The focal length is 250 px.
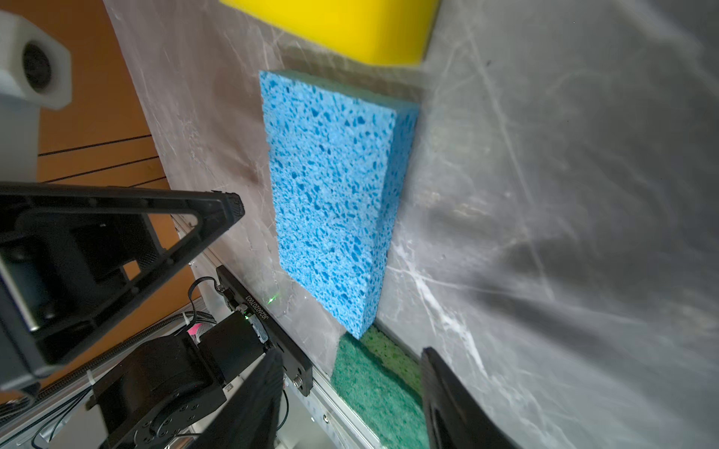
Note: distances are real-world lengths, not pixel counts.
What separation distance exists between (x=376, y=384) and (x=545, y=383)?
84 millimetres

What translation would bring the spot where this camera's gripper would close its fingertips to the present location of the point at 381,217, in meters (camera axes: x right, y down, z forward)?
(0.014, -0.051, 0.010)

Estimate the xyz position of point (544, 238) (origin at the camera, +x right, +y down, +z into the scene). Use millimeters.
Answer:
(61, 6, 79)

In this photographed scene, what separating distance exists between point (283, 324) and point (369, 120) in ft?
0.837

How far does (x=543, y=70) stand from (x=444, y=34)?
29mm

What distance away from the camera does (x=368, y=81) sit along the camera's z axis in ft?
0.331

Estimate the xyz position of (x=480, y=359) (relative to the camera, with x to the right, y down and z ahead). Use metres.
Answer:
(0.059, 0.060, 0.114)

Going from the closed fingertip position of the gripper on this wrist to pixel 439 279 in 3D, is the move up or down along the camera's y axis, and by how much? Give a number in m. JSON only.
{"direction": "up", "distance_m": 0.024}

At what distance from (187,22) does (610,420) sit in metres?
0.296

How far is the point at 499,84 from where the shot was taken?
2.85 inches

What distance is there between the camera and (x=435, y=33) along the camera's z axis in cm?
7.8

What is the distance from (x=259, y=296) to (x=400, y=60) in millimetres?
292

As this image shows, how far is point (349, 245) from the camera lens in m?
0.121

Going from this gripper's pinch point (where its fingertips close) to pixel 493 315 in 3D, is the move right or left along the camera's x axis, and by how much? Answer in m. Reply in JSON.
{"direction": "right", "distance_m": 0.058}

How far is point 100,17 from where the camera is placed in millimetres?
324

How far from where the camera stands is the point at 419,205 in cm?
10.6

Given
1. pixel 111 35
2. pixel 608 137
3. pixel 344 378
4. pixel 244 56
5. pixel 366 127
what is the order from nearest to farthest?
pixel 608 137 < pixel 366 127 < pixel 244 56 < pixel 344 378 < pixel 111 35

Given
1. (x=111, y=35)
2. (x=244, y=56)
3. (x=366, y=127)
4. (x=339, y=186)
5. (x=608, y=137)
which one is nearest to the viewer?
(x=608, y=137)

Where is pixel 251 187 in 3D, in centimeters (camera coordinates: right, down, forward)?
(-8.1, -2.3, 20.7)

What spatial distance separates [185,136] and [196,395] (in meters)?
0.246

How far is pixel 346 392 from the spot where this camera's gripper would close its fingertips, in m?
0.109

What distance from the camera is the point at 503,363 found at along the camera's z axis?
0.350ft

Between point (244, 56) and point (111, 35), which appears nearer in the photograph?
point (244, 56)

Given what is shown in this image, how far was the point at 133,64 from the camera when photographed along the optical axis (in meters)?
0.299

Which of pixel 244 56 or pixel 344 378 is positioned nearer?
pixel 244 56

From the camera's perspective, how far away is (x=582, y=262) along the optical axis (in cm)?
7.5

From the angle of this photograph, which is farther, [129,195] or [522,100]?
[129,195]
